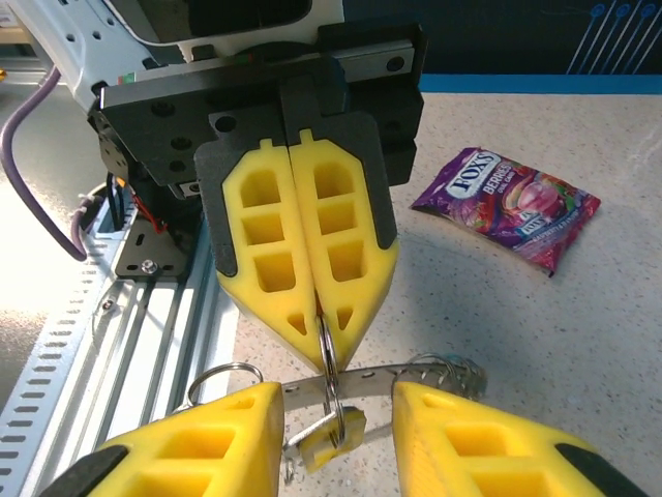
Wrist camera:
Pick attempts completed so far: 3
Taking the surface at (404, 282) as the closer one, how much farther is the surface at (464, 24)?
About 8.1 inches.
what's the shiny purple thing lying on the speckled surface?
A packet of Fox's berries candy.
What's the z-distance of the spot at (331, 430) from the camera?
Somewhere near 4.3 inches.
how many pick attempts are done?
3 pick attempts have been completed so far.
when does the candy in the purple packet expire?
I can't tell the expiry date from this photo.
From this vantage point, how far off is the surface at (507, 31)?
Approximately 24.0 inches.
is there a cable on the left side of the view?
Yes, a purple one.
